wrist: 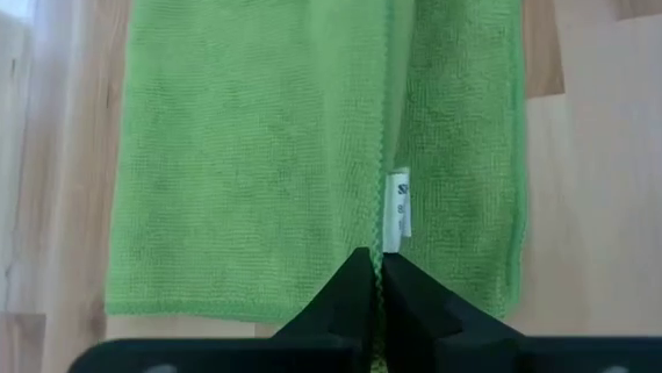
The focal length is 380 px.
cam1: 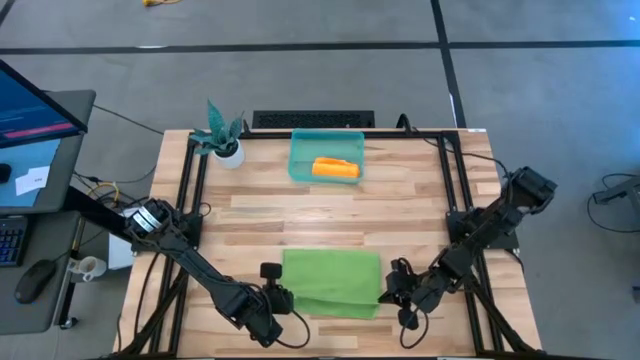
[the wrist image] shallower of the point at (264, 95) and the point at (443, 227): The point at (443, 227)
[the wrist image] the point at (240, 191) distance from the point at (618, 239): 15.1 cm
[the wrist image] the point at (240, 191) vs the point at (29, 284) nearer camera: The point at (240, 191)
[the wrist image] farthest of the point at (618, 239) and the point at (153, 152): The point at (153, 152)
